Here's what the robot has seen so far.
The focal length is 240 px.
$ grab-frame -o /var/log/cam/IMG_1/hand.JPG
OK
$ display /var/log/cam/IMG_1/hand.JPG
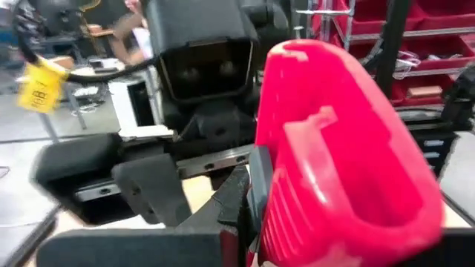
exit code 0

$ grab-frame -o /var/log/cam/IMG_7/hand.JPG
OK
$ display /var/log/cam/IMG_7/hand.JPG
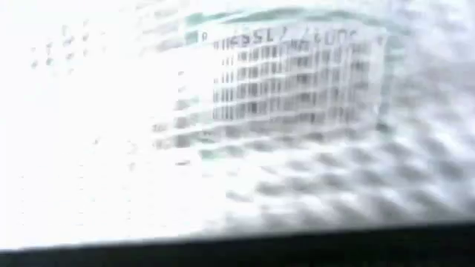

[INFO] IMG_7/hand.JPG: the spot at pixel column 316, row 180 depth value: 2.0 in
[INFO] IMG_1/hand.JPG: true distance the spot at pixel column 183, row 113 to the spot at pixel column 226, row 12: 2.4 in
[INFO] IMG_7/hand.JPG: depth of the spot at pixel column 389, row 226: 1.9 in
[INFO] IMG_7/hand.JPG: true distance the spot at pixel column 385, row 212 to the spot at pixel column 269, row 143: 1.1 in
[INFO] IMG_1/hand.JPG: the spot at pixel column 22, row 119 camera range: 119.7 in
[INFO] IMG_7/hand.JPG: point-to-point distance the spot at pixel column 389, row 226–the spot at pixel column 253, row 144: 1.3 in
